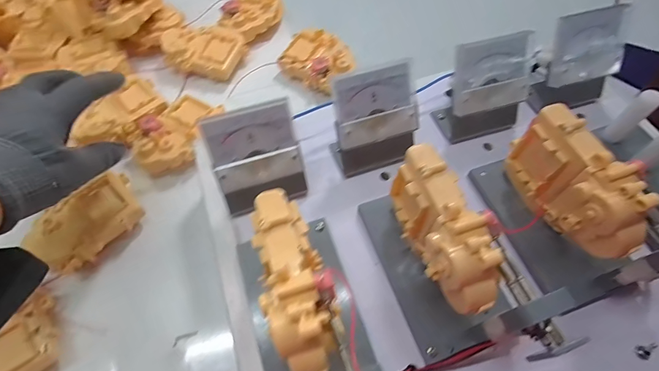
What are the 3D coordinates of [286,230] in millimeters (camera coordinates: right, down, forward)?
(-24, 25, 199)

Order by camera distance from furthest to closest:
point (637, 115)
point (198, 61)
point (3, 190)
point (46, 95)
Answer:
point (198, 61) > point (637, 115) > point (46, 95) > point (3, 190)

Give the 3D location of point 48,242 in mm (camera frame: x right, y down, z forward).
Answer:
(-242, 49, 310)

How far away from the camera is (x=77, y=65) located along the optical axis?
1.394ft

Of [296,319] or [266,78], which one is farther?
[266,78]

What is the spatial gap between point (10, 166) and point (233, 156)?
0.127 meters

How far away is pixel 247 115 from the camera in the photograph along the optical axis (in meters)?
0.248

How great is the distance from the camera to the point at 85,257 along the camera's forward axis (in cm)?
32.0

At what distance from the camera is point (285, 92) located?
1.506 feet

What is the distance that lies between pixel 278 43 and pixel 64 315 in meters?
0.400

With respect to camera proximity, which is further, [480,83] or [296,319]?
[480,83]

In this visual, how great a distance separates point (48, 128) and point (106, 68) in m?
0.217

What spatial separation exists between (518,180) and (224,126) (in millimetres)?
224

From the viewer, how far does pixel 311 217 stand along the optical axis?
0.945 ft

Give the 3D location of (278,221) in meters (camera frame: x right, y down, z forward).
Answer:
(-0.028, 0.020, 0.198)

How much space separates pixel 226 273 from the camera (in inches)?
10.31

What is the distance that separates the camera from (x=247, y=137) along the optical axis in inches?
10.00

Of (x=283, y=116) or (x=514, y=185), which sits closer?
(x=283, y=116)

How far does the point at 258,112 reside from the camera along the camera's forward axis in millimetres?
248

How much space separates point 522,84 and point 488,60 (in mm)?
39

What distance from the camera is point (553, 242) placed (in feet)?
0.877

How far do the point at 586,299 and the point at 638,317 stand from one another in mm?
37

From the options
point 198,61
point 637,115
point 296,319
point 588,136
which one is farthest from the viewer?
point 198,61
